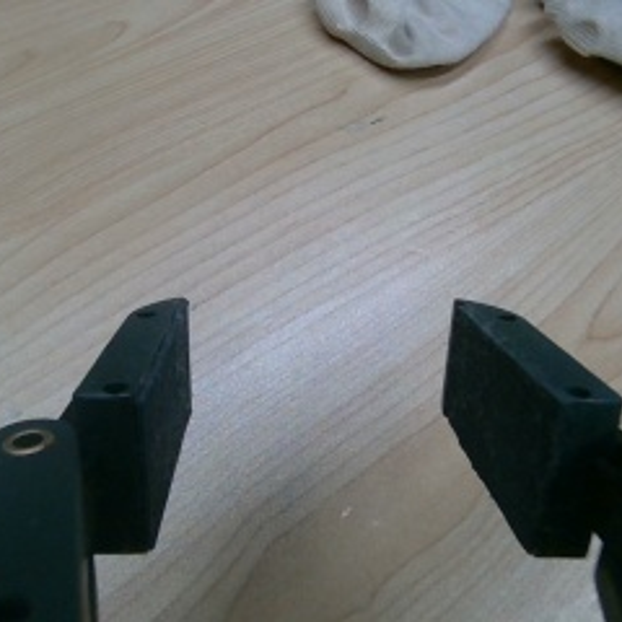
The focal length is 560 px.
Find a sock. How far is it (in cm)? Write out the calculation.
Location: (410, 32)
Edges: (333, 34), (491, 34)
Size in the image = 491 - 333 = 158 px
Actual size ≈ 6.6 cm
Depth = focal length · actual size / size in the image = 560 · 6.6 / 158 = 23.4 cm
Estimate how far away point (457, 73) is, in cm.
23.1
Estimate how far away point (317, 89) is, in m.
0.222
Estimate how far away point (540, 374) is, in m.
0.076
